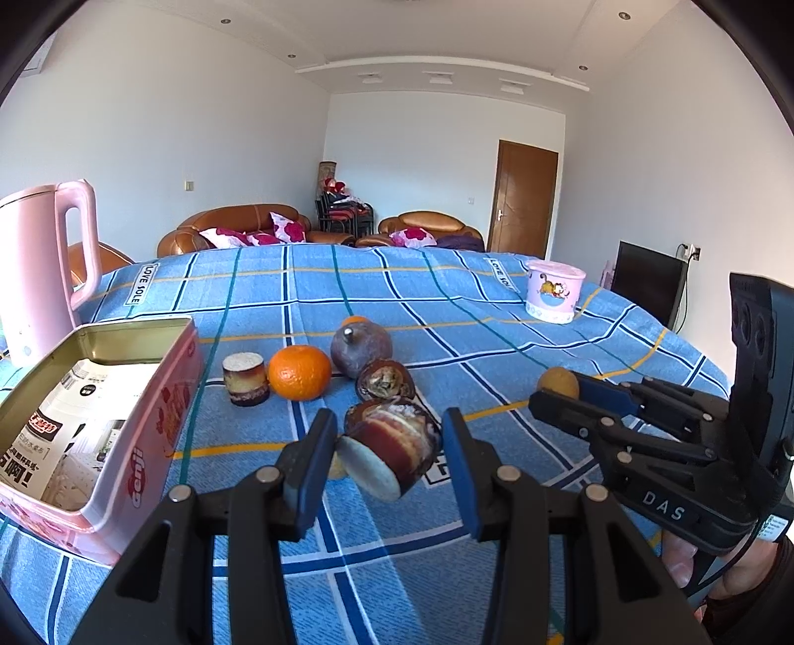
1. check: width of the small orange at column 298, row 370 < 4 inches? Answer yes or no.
Yes
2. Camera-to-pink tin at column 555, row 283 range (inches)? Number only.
15.6
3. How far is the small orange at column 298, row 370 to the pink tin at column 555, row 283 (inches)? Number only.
15.0
